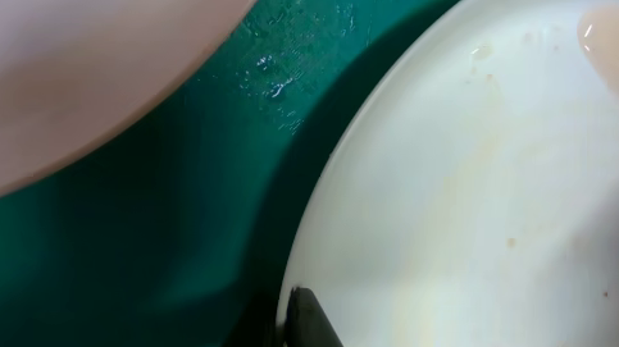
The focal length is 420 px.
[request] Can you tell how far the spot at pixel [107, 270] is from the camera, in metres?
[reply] That's 0.087 metres.
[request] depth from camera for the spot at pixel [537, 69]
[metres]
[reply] It's 0.109 metres away.
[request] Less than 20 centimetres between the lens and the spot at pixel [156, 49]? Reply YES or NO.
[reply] YES
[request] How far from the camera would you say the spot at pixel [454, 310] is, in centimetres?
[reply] About 11.5 centimetres.
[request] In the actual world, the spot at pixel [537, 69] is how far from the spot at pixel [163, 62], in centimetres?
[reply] It's about 9.2 centimetres.
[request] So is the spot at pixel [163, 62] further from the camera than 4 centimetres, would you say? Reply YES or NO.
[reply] YES
